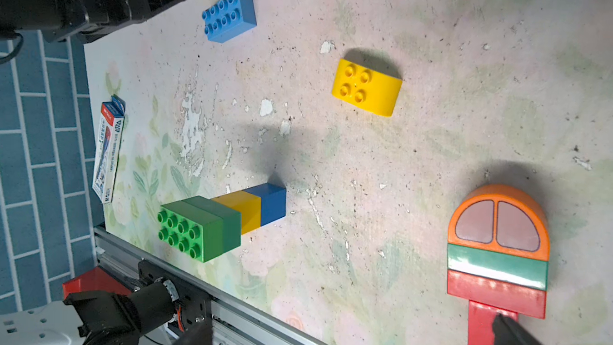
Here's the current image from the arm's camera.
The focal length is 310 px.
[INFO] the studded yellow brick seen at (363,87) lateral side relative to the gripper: right
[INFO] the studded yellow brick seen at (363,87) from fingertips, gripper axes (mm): 14 to the right, 20 up, 196 forward
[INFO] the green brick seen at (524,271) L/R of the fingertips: right
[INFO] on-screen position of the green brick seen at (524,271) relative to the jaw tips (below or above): above
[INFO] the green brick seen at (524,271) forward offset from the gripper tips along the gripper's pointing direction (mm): 86
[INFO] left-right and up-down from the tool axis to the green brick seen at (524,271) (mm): 115 to the right, 63 down
